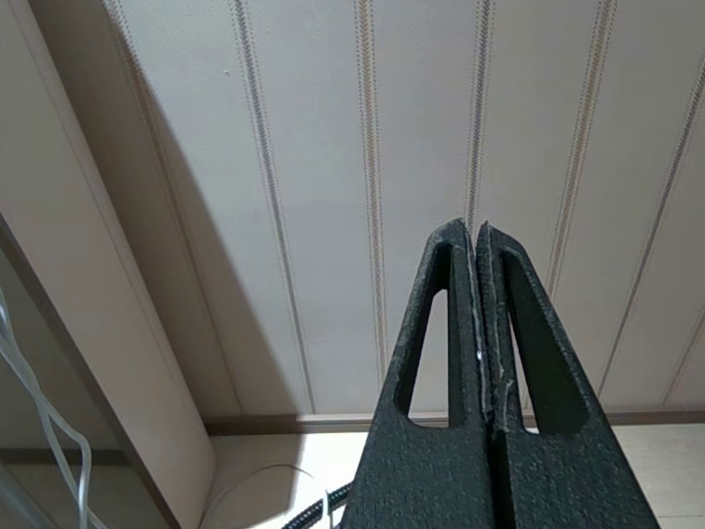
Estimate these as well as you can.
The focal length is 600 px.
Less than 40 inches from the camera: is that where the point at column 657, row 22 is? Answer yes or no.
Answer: yes
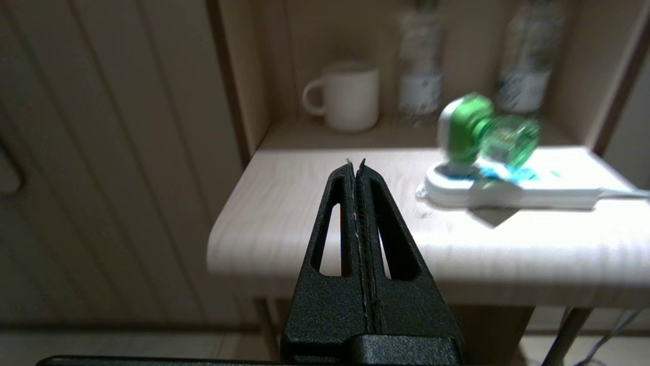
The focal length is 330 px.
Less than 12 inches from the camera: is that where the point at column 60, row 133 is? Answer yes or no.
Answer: no
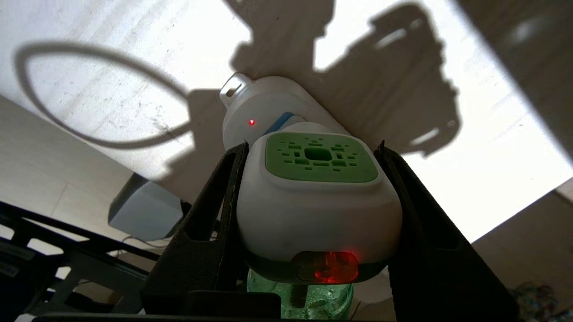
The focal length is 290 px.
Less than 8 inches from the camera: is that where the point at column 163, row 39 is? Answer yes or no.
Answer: yes
